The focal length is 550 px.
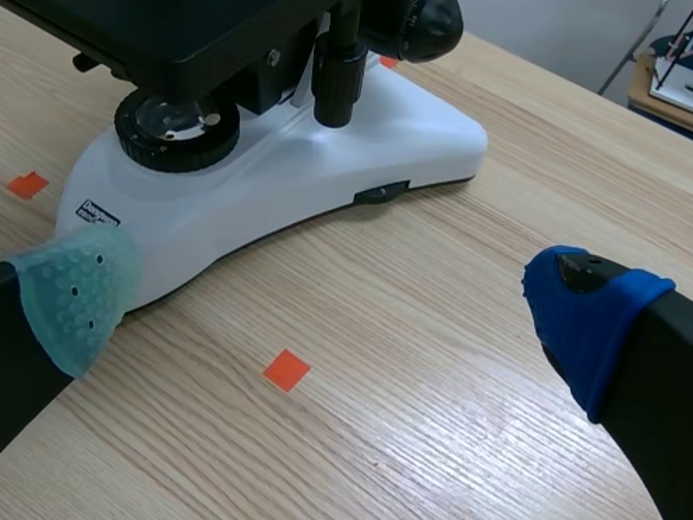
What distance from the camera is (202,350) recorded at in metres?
0.313

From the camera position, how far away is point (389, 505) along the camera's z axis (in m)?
0.276

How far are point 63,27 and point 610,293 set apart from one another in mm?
185

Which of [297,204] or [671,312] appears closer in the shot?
[671,312]

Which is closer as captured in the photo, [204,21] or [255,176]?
[204,21]

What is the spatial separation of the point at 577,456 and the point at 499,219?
17.0cm

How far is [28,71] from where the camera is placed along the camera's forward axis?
0.429m

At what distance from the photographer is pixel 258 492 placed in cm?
27.3

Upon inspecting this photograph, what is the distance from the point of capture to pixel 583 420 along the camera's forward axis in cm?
31.2

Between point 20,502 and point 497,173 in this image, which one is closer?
point 20,502

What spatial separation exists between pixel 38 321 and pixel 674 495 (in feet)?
0.350

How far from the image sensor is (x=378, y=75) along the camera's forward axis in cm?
38.0

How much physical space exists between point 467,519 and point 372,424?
68mm

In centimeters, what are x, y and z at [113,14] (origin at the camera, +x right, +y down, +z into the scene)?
(-7.5, -7.9, 17.7)

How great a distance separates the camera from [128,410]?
0.290 m

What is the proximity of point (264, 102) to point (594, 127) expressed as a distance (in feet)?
1.056

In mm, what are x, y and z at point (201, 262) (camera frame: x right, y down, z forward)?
(-83, 2, 317)

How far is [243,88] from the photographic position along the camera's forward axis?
28.7 cm

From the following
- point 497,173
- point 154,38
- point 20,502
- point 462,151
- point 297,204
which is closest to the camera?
point 154,38

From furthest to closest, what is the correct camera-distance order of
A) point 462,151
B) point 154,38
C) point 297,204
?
1. point 462,151
2. point 297,204
3. point 154,38

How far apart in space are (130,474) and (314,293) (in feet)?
0.459

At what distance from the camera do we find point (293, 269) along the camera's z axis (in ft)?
1.151

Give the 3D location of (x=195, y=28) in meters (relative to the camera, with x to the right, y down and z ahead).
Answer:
(-0.049, -0.075, 0.178)
